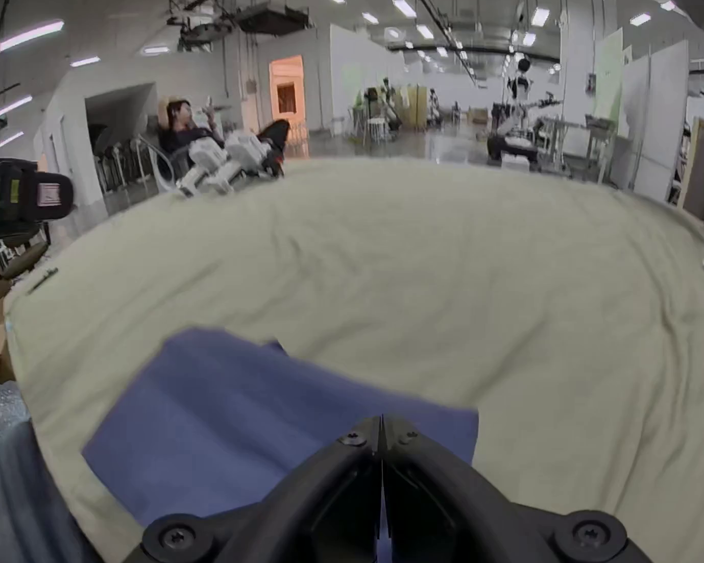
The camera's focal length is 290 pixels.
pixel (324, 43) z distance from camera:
532.2 cm.
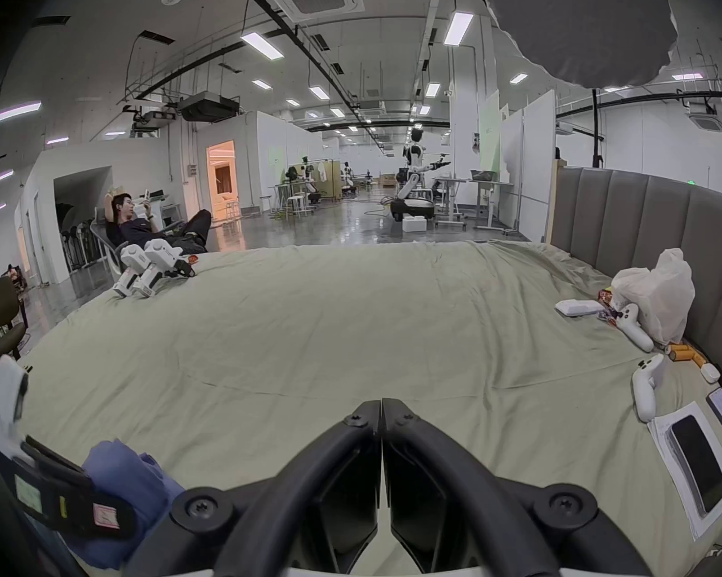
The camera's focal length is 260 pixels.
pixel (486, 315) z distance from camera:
46.4 cm.
